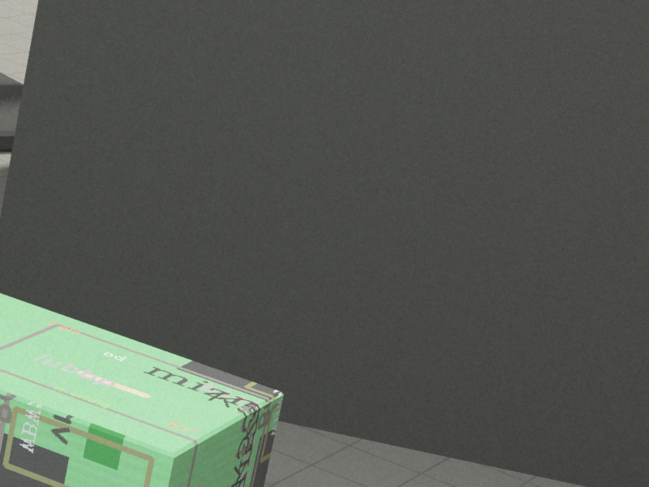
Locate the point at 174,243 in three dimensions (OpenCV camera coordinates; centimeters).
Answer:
(-5.0, 0.0, 76.5)

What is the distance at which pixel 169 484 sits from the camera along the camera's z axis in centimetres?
52.9

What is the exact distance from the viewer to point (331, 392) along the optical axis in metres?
0.776

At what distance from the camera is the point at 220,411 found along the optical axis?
1.834ft

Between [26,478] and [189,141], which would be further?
[189,141]

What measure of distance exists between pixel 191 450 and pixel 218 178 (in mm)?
234

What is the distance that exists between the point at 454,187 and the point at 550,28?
2.39 inches

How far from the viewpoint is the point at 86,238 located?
0.766 metres

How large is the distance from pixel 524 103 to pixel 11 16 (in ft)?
2.033

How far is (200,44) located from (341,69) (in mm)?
46

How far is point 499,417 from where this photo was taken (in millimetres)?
776

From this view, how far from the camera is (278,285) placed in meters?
0.767

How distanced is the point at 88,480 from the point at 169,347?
23.9 cm

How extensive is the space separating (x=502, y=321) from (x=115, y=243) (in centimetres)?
13.1

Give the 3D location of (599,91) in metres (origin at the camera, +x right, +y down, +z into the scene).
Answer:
(0.089, -0.049, 0.744)

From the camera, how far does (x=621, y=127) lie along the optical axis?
74.7cm

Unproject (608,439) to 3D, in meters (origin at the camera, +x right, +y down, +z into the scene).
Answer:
(0.095, 0.066, 0.776)

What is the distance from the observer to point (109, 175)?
0.760 metres

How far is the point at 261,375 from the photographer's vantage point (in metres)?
0.776

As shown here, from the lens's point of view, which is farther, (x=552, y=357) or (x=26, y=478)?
(x=552, y=357)

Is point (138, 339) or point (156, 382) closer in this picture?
point (156, 382)
